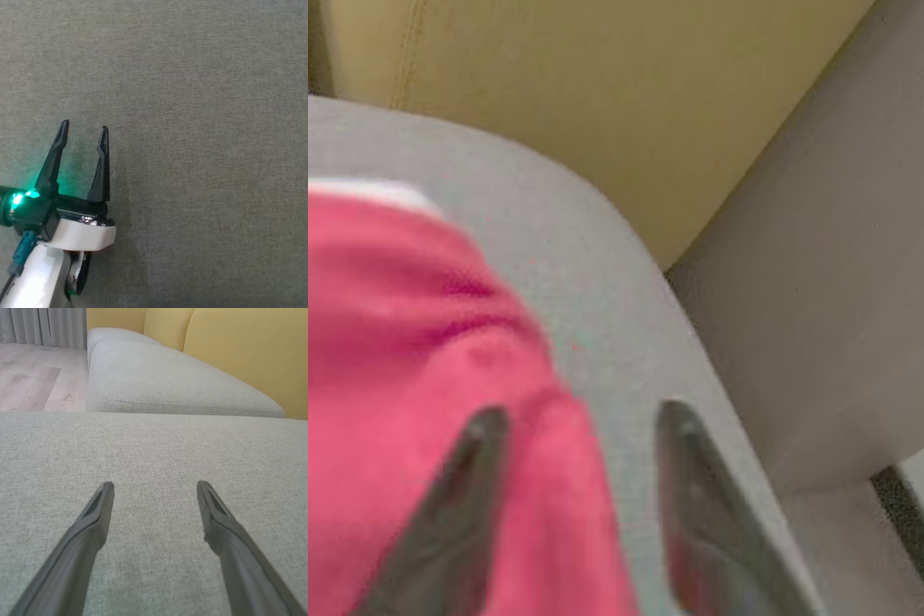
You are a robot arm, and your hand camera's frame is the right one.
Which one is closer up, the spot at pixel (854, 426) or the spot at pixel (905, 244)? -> The spot at pixel (905, 244).
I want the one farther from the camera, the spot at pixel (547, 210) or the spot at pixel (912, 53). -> The spot at pixel (912, 53).
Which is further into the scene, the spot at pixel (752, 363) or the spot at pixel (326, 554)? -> The spot at pixel (752, 363).
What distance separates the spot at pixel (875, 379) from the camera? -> 48.0 cm.
